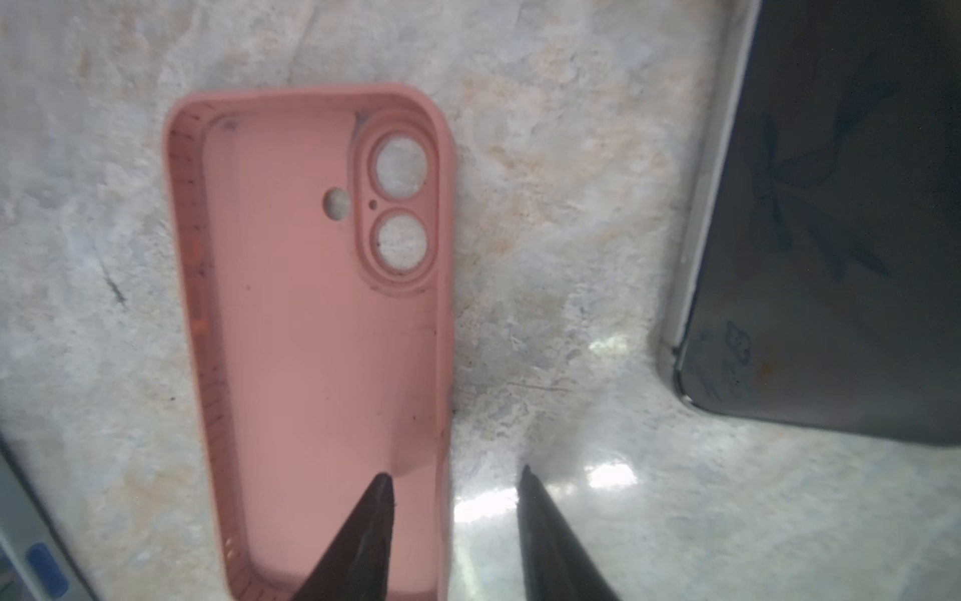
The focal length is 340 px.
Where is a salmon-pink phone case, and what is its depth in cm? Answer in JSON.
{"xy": [322, 339], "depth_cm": 10.0}
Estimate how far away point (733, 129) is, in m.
0.069
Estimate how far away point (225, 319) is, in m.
0.103
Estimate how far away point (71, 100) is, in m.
0.096
